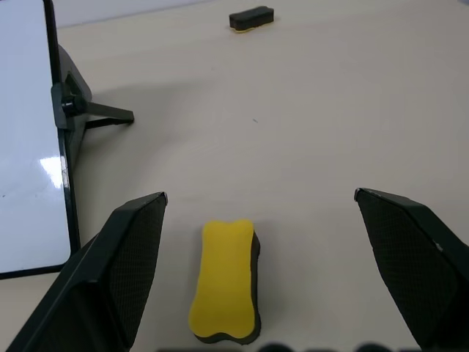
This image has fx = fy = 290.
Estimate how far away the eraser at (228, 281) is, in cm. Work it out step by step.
True size ≈ 3.3 cm
Edge pixels: (197, 281), (257, 281)
Apparent size = 257 - 197 = 60 px
Distance = focal length × true size / apparent size = 290 × 3.3 / 60 = 15.9 cm
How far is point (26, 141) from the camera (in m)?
0.198
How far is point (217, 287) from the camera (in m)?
0.152
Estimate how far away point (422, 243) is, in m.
0.068
